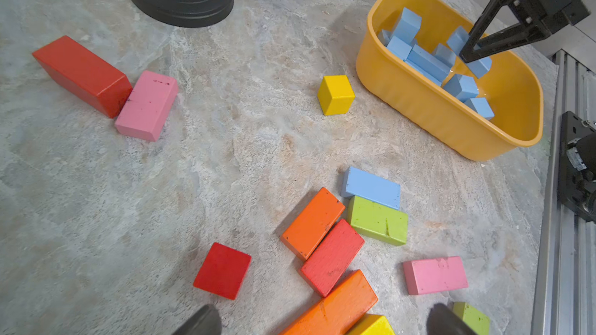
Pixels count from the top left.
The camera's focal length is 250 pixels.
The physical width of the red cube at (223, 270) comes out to 28 millimetres.
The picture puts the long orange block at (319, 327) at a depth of 186 millimetres.
